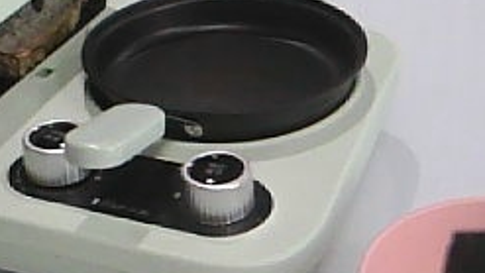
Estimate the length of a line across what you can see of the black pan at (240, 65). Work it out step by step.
Real size ~ 15.6 cm
Opposite edges: (83, 64), (362, 64)
Size in the image = 362 - 83 = 279 px
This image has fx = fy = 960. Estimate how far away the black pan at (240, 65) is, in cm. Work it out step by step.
Distance = focal length * real size / size in the image = 960 * 15.6 / 279 = 53.7 cm
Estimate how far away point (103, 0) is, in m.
0.668
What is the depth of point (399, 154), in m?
0.585
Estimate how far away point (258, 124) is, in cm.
48.6
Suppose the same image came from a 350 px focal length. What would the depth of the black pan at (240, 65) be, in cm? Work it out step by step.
Distance = focal length * real size / size in the image = 350 * 15.6 / 279 = 19.6 cm
